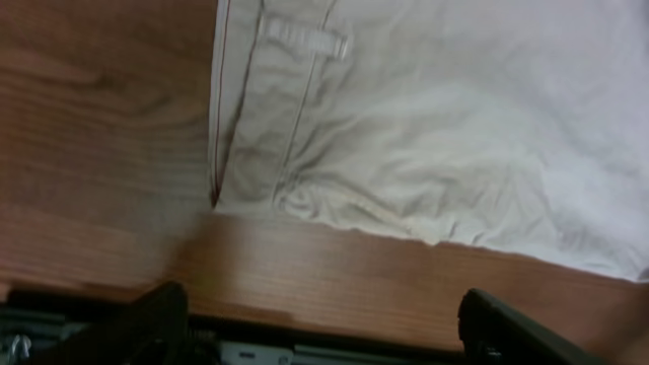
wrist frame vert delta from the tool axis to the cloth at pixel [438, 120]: up by 0.8 cm
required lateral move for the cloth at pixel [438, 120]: right
